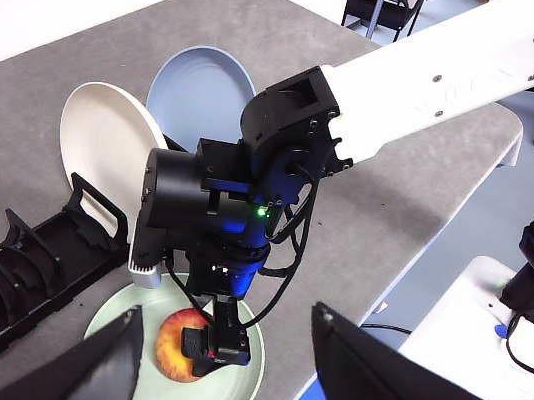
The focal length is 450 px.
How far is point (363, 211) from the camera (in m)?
0.68
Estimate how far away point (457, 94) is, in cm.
30.5
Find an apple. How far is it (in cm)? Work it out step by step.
Position in the image: (173, 348)
Edges: (175, 380), (183, 309)
Size in the image = √((183 − 175)² + (380 − 309)²) = 71 px
Actual size ≈ 7.4 cm
Depth = focal length × actual size / size in the image = 450 × 7.4 / 71 = 46.9 cm
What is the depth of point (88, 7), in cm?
92.7
